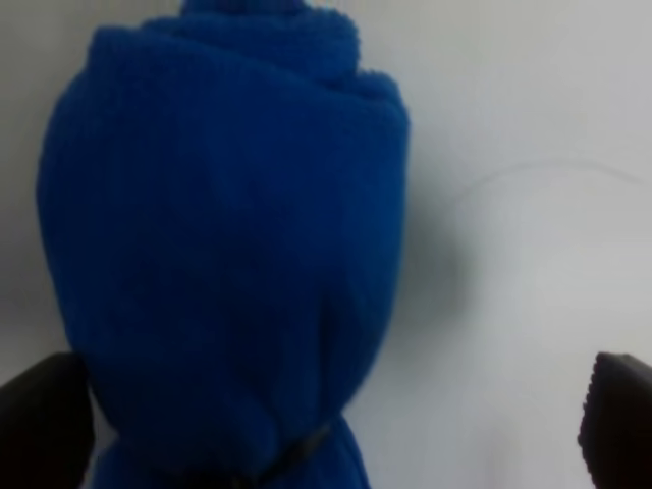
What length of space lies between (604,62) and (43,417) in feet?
0.475

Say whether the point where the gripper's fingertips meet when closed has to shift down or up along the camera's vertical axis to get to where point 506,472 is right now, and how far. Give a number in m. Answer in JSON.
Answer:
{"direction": "down", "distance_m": 0.033}

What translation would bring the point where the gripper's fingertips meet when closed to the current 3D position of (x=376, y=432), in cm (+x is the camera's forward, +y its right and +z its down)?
(4.9, 1.1, 2.1)

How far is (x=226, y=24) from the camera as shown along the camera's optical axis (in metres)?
0.106

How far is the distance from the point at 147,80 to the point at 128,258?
0.030m

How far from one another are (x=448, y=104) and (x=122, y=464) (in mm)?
109

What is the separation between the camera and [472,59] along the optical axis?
6.01 inches

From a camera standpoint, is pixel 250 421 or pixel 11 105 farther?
pixel 11 105

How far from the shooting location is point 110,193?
0.344 feet

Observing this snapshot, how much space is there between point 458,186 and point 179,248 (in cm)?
8.1

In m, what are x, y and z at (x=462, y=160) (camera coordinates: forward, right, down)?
(0.157, 0.034, -0.021)

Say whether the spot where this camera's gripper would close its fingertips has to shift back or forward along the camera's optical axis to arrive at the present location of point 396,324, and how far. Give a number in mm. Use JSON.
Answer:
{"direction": "forward", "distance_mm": 44}

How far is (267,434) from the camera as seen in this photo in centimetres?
11.4

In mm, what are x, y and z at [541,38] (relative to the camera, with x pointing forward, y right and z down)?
(152, 52, -50)

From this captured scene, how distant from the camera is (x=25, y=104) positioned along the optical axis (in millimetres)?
152

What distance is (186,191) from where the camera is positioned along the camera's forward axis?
0.338 ft

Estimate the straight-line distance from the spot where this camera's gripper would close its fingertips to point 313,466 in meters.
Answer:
0.020

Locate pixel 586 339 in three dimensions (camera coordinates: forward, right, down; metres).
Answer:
(0.166, 0.068, 0.025)

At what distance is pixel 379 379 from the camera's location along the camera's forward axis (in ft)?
0.547

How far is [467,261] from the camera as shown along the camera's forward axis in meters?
0.162

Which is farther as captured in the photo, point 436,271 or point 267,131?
point 436,271

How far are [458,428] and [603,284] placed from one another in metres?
0.054

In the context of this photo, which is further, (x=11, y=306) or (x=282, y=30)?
(x=11, y=306)

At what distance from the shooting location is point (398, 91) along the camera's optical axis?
0.146 metres
